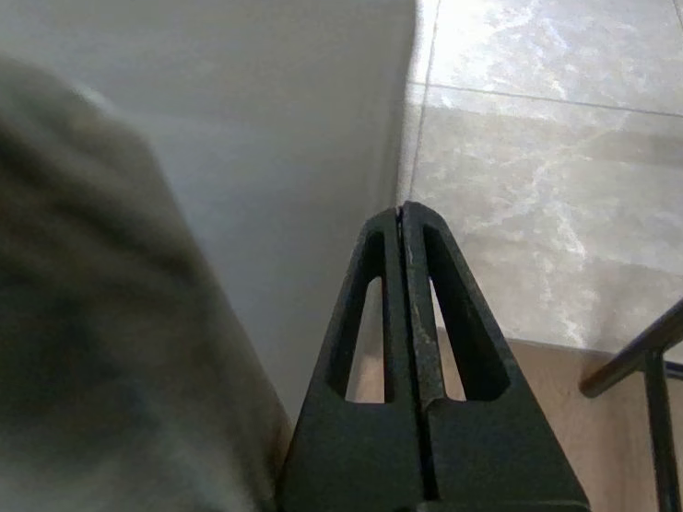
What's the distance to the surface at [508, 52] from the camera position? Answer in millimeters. 1398mm.
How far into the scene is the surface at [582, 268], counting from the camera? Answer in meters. 1.006m.
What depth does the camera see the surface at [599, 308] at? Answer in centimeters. 95.7cm.
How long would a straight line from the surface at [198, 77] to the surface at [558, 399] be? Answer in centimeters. 72.9cm.
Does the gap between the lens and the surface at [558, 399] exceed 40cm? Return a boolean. True
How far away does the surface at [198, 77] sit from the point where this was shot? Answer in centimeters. 34.3cm.
